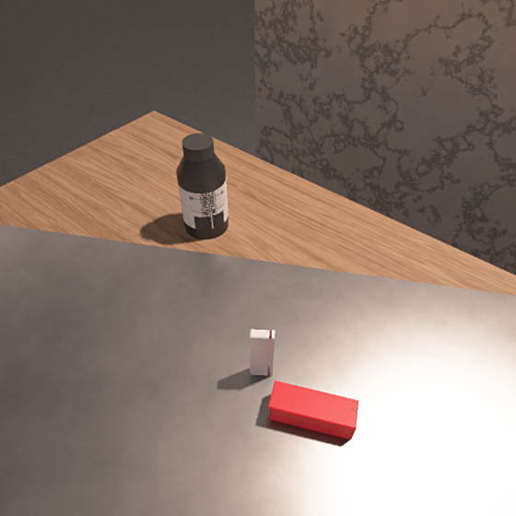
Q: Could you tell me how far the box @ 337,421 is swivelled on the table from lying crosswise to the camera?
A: 14 deg.
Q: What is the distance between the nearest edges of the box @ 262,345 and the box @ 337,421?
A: 1.4 cm.
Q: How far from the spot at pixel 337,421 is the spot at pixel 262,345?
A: 7.6 cm.
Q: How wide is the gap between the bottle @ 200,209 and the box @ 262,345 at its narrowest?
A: 16.2 cm.
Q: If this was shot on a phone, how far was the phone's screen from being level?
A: 44 deg.
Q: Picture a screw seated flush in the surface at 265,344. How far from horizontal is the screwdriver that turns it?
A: 0 deg.
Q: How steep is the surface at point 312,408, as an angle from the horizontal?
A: 0 deg.
